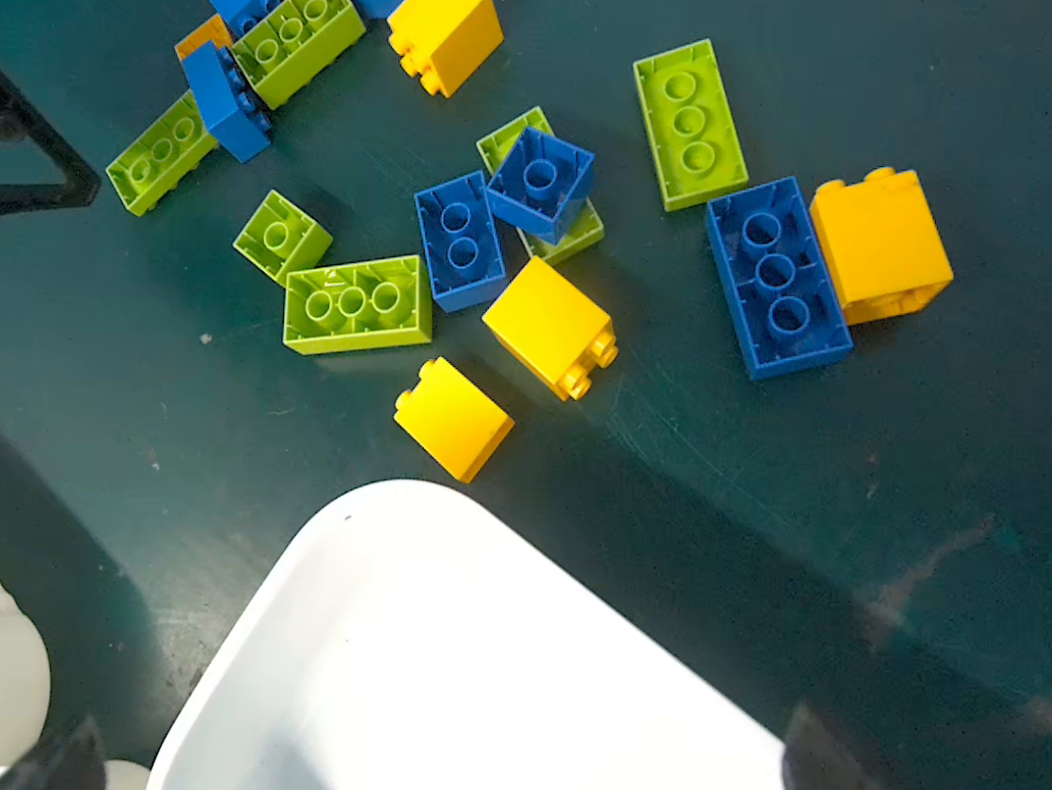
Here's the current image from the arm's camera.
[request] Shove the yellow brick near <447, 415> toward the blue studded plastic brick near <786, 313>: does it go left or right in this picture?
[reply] right
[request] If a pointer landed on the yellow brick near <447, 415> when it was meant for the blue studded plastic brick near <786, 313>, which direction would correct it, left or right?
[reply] right
